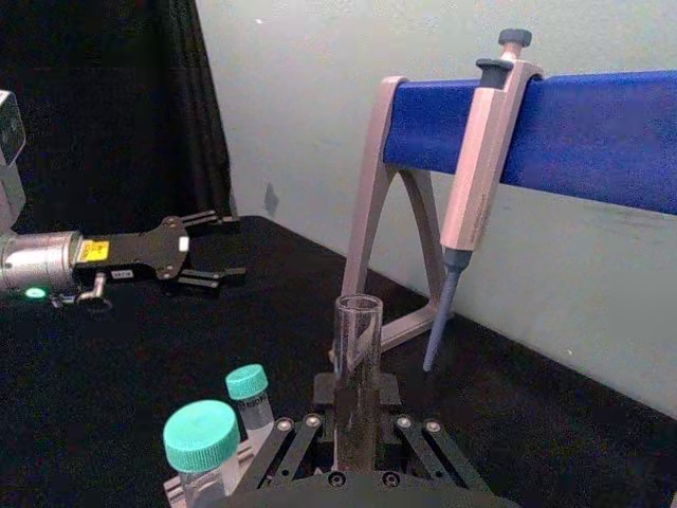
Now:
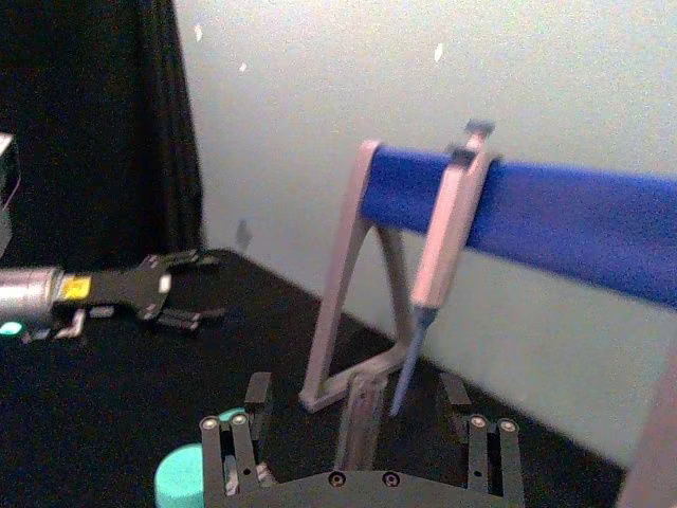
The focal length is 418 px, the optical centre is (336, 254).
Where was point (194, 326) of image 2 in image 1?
[214, 285]
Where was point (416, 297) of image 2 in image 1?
[446, 241]
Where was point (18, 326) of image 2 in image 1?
[43, 290]
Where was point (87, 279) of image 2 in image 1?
[106, 242]
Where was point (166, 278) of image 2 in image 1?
[185, 239]
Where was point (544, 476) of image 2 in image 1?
[595, 435]
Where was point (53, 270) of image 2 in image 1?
[72, 234]
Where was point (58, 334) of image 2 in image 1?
[81, 297]
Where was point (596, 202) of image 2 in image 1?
[664, 108]
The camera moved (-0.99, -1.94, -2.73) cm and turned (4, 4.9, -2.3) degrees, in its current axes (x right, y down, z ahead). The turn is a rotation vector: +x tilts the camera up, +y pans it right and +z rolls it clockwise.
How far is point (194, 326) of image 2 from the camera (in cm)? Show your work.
In image 1: (214, 285)
Lens distortion: small
Corrected for the turn = (214, 285) rotated by (-4, -4.9, 2.3) degrees = (171, 310)
Parallax in x = 171 - 194 = -23 px
Pixels from centre = 171 - 336 = -165 px
Depth = (focal length * move right - pixels from centre * move ahead) / parallax = (418 * (-0.99) - (-165) * (-2.73)) / (-23) = (-413.82 - 450.45) / (-23) = -864.27 / (-23) = 37.6 cm
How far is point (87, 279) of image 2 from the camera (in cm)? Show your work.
In image 1: (106, 242)
Lens distortion: small
Corrected for the turn = (106, 242) rotated by (-4, -4.9, 2.3) degrees = (57, 261)
Parallax in x = 57 - 87 = -30 px
Pixels from centre = 57 - 336 = -279 px
Depth = (focal length * move right - pixels from centre * move ahead) / parallax = (418 * (-0.99) - (-279) * (-2.73)) / (-30) = (-413.82 - 761.67) / (-30) = -1175.49 / (-30) = 39.2 cm
